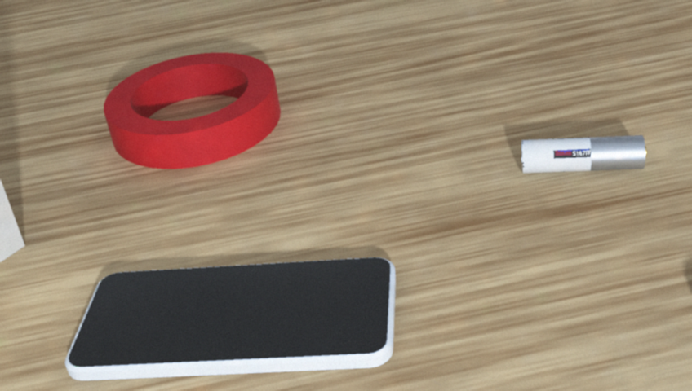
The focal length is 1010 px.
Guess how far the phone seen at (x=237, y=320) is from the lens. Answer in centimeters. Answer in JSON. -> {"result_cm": 47.4}
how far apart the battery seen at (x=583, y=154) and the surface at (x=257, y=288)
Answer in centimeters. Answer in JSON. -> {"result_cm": 19.1}
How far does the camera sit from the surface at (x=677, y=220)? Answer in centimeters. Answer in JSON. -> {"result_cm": 51.0}
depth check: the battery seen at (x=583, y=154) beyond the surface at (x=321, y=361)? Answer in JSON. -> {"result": true}
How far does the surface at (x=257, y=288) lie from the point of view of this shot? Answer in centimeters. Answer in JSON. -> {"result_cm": 49.3}
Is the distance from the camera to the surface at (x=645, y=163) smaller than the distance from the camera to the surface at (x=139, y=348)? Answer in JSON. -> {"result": false}
